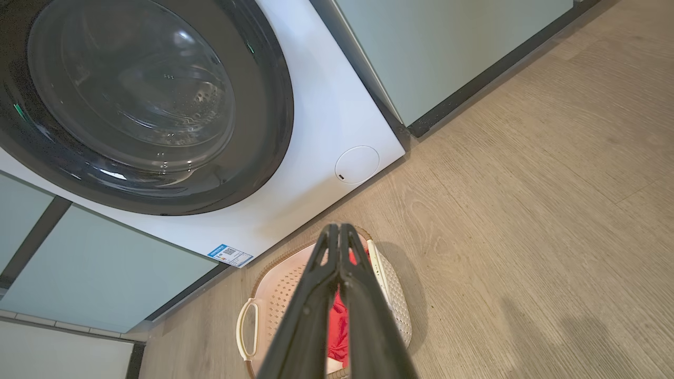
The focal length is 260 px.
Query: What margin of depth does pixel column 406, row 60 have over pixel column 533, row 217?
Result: 0.07 m.
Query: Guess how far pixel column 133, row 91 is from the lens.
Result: 0.43 m.
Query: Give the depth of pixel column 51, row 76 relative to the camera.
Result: 0.37 m.
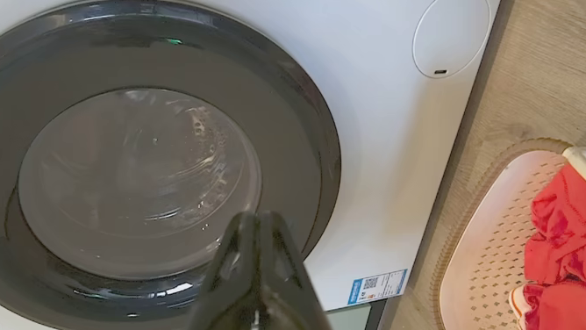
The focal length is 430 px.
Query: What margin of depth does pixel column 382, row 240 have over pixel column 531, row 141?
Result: 0.33 m.
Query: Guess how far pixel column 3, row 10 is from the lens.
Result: 0.38 m.
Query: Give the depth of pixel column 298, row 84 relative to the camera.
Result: 0.48 m.
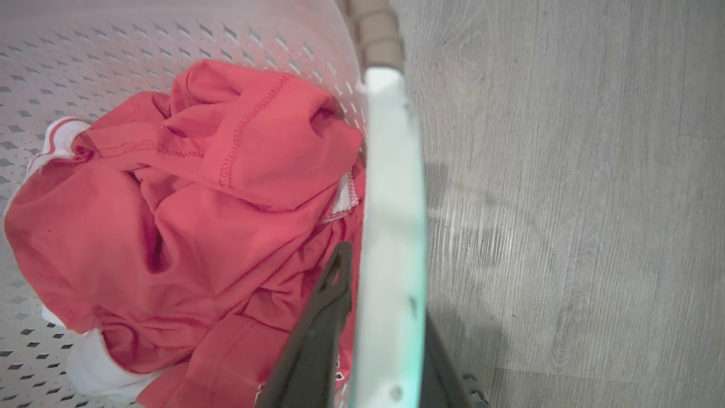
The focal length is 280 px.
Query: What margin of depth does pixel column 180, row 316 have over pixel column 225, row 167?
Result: 0.03 m.
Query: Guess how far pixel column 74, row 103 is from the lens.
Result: 0.16 m.
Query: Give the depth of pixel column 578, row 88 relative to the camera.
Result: 0.32 m.
